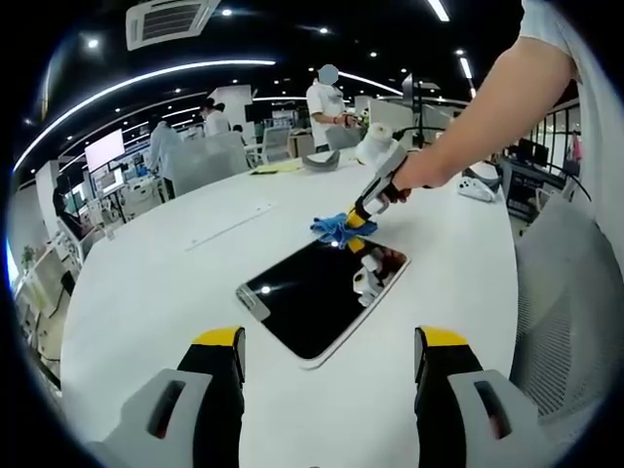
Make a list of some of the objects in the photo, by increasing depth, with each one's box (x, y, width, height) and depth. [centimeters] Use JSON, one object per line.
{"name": "black tablet", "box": [237, 239, 172, 130], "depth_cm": 25.9}
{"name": "white paper roll", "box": [356, 123, 37, 46], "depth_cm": 28.1}
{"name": "white game controller", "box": [457, 176, 38, 27], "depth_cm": 55.1}
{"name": "gray curved object", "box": [301, 150, 39, 22], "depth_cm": 86.0}
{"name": "gray mesh chair", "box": [170, 132, 79, 65], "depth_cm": 94.2}
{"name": "yellow paper", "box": [251, 158, 51, 17], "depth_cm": 103.4}
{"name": "gray mesh chair", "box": [326, 126, 36, 25], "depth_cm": 161.3}
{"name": "gray mesh chair", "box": [261, 127, 30, 37], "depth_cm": 261.2}

